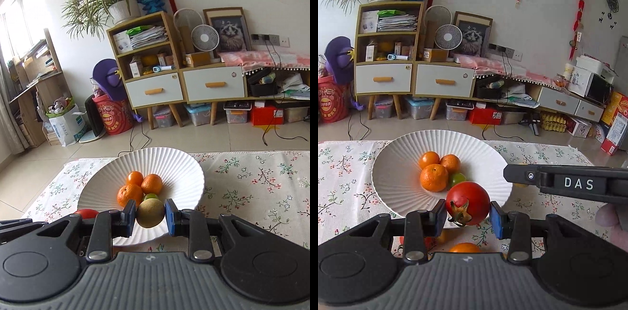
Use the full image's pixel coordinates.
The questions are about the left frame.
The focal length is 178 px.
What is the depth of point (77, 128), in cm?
155.2
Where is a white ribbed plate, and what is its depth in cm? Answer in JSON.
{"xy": [175, 167], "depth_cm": 30.8}
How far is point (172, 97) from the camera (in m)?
1.075
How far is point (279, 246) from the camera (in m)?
0.051
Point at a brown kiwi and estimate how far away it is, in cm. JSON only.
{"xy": [150, 213], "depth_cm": 13.1}
